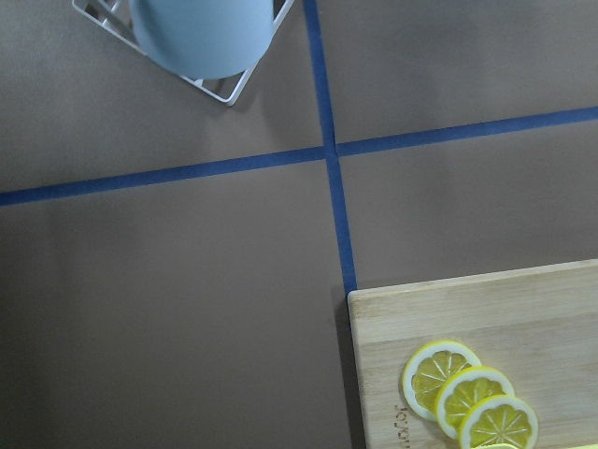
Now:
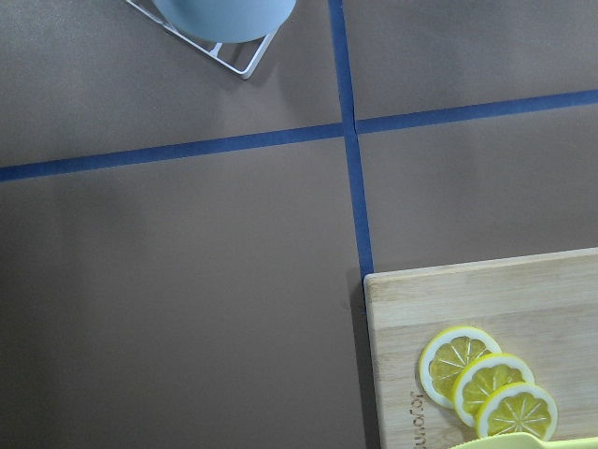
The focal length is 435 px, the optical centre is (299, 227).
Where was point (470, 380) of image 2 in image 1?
[452, 393]
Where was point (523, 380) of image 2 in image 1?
[503, 392]
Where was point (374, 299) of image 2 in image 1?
[357, 316]
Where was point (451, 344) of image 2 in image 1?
[433, 358]
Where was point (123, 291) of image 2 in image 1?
[115, 311]
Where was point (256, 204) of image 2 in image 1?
[242, 225]
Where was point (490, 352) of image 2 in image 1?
[470, 365]
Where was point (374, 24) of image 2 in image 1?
[352, 52]
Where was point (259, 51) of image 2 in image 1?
[241, 81]
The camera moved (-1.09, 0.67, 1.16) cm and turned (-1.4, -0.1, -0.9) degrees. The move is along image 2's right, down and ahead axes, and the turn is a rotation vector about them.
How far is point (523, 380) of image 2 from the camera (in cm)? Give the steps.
Same point in image 1: (503, 392)
Lens distortion: small
Corrected for the turn = (503, 392) rotated by (1.4, 0.1, 0.9) degrees = (500, 383)
Shift in x = 500 - 523 = -23 px
Pixels from centre = 500 - 299 = 201 px
Depth = (focal length * move right - pixels from centre * move ahead) / shift = (435 * (-1.09) - 201 * 1.16) / (-23) = (-474.15 - 233.16) / (-23) = -707.31 / (-23) = 30.8 cm
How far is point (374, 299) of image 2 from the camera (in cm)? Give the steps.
Same point in image 1: (357, 316)
Lens distortion: small
Corrected for the turn = (357, 316) rotated by (1.4, 0.1, 0.9) degrees = (356, 306)
Shift in x = 356 - 374 = -18 px
Pixels from centre = 356 - 299 = 57 px
Depth = (focal length * move right - pixels from centre * move ahead) / shift = (435 * (-1.09) - 57 * 1.16) / (-18) = (-474.15 - 66.12) / (-18) = -540.27 / (-18) = 30.0 cm
